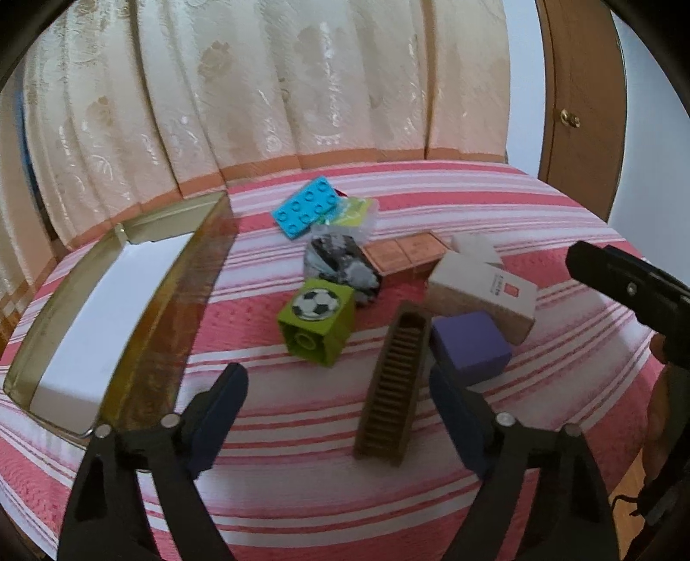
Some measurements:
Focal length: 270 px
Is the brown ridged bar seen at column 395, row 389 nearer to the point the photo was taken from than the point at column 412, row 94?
Yes.

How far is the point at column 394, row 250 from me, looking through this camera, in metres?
Maybe 0.21 m.

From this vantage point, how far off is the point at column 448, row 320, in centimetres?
Somewhere near 14 cm.

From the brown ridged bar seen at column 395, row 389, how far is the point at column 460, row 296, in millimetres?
Close to 75 mm.

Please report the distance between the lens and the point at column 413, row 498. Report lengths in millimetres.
Around 90 mm.

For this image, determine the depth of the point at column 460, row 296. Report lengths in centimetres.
Approximately 16 cm.

